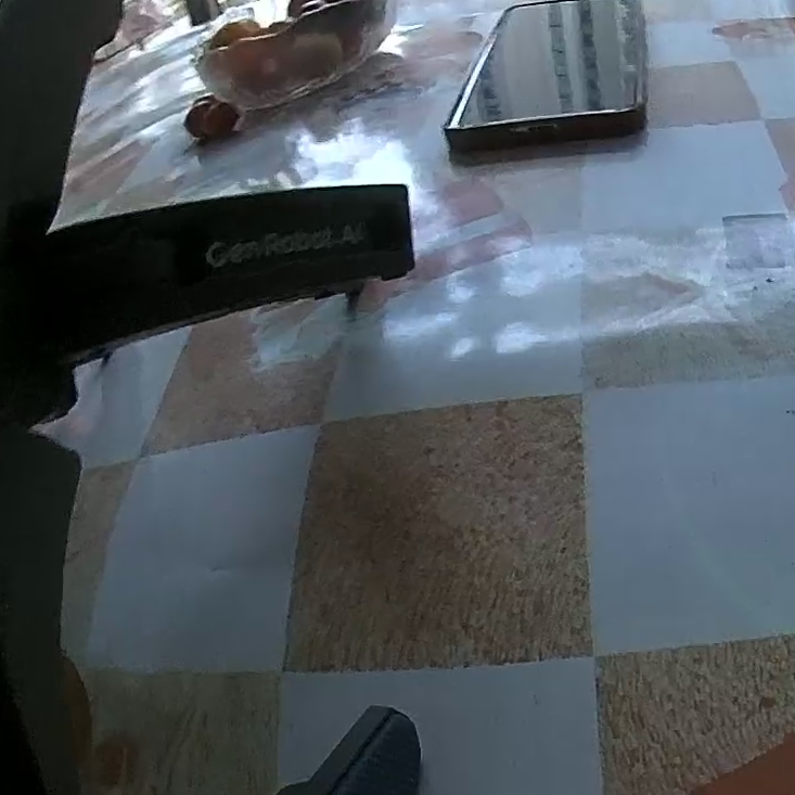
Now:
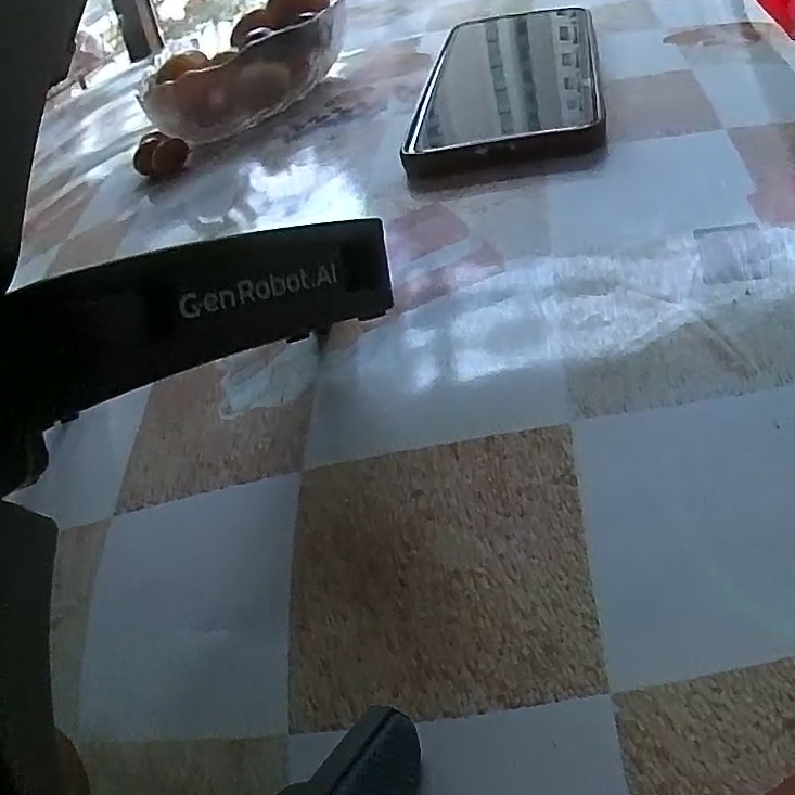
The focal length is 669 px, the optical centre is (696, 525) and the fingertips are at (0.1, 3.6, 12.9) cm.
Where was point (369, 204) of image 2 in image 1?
[409, 175]
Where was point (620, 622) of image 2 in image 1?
[610, 587]
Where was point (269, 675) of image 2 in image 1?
[270, 614]
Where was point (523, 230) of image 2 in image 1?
[556, 208]
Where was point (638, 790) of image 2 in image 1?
[610, 752]
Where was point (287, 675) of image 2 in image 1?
[288, 616]
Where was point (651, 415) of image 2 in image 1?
[662, 391]
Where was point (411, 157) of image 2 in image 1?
[454, 132]
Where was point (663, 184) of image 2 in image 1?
[697, 171]
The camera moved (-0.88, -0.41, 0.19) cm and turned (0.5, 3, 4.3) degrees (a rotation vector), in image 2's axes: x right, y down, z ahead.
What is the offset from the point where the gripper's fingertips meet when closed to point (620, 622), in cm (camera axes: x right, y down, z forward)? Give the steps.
Same point in image 1: (610, 587)
Lens distortion: small
Without the rotation = (610, 587) rotated by (-0.5, -3, -4.3) degrees = (579, 601)
Disparity in x = 579 − 620 = -41 px
Pixels from centre = 579 − 696 = -117 px
Depth = (focal length × move right − pixels from centre × move ahead) ÷ disparity = (669 × (-0.88) − (-117) × 0.19) ÷ (-41) = (-588.72 − (-22.23)) ÷ (-41) = -566.49 ÷ (-41) = 13.8 cm
Right of the camera = (x − centre x) × depth ÷ focal length = (620 − 696) × 13.8 ÷ 669 = -1.6 cm
Down from the camera = (y − centre y) × depth ÷ focal length = (622 − 525) × 13.8 ÷ 669 = 2.0 cm
From the fingertips = (right, down, depth) − fingertips = (-1.6, 2.0, 13.8) − (0.1, 3.6, 12.9) = (-1.7, -1.6, 0.9) cm
Would closing now pinch that exact spot? maybe
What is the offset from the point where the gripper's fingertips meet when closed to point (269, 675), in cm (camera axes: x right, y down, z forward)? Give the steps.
Same point in image 1: (270, 614)
Lens distortion: noticeable, but triangulation still works here
Without the rotation = (270, 614) rotated by (-0.5, -3, -4.3) degrees = (227, 657)
Disparity in x = 227 − 269 = -42 px
Pixels from centre = 227 − 696 = -469 px
Depth = (focal length × move right − pixels from centre × move ahead) ÷ disparity = (669 × (-0.88) − (-469) × 0.19) ÷ (-42) = (-588.72 − (-89.11)) ÷ (-42) = -499.61 ÷ (-42) = 11.9 cm
Right of the camera ≈ -9.1 cm
Down from the camera ≈ 3.2 cm
From the fingertips = (right, down, depth) − fingertips = (-9.1, 3.2, 11.9) − (0.1, 3.6, 12.9) = (-9.2, -0.4, -1.0) cm
Would closing now pinch that exact spot? no
